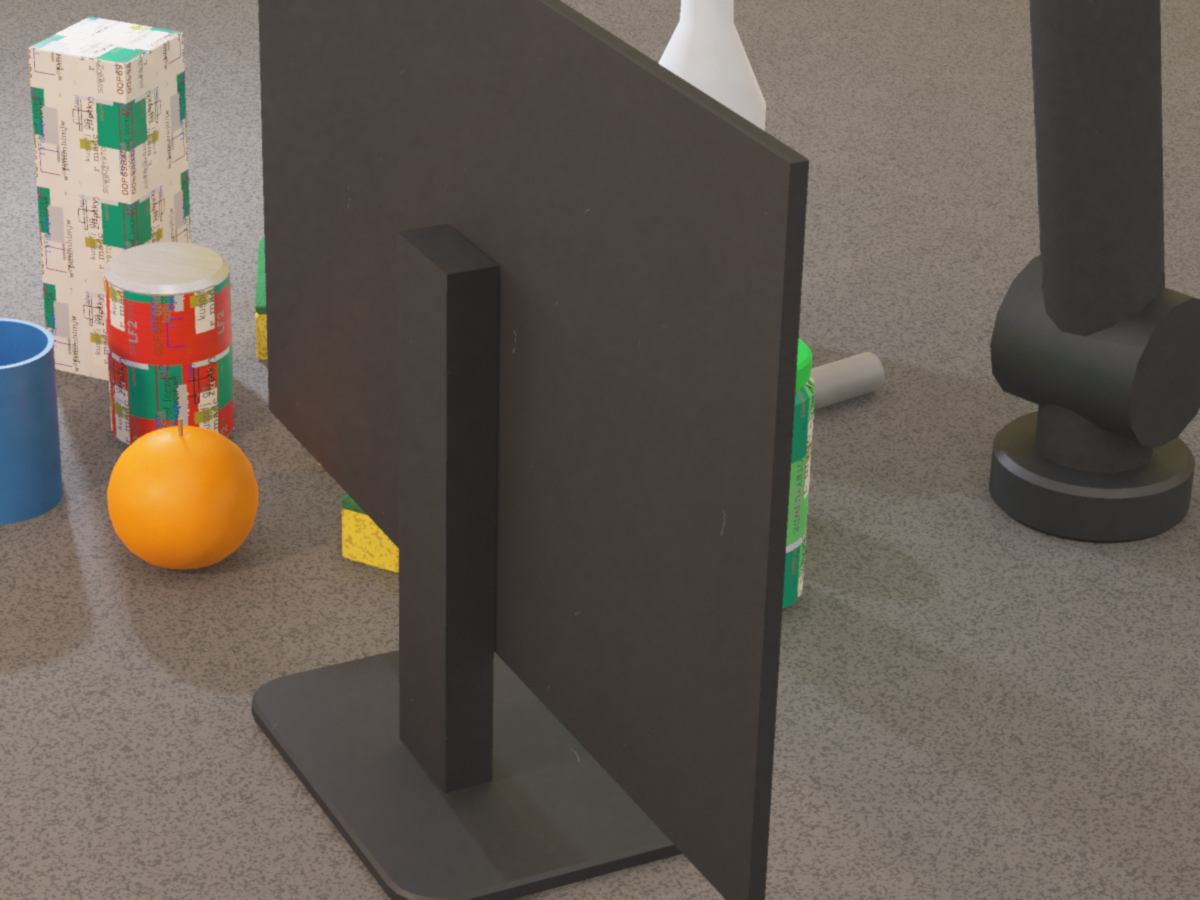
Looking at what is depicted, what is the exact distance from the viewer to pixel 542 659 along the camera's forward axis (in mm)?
1365

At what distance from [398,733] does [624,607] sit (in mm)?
247

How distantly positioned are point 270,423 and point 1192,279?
0.665 meters

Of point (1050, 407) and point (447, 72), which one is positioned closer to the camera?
point (447, 72)

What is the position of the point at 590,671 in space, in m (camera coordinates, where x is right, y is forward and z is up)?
(-0.004, 1.318, -0.098)

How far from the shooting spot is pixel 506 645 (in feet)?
4.594

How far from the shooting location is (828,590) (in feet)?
5.401

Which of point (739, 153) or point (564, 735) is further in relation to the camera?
point (564, 735)

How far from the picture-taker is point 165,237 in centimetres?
185.1

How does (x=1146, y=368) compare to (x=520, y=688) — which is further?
(x=1146, y=368)

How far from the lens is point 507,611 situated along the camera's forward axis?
1392 millimetres

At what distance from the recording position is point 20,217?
210.9cm

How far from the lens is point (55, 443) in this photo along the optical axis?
5.579 ft

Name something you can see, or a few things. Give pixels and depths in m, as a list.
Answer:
- box (104, 168): 1.802 m
- can (169, 339): 1.738 m

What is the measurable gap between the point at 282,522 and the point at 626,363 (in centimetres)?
51.7

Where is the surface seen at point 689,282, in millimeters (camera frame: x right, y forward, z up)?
(35, 1164, 65)

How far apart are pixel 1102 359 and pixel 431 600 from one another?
1.504 ft

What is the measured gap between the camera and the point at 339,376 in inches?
60.55
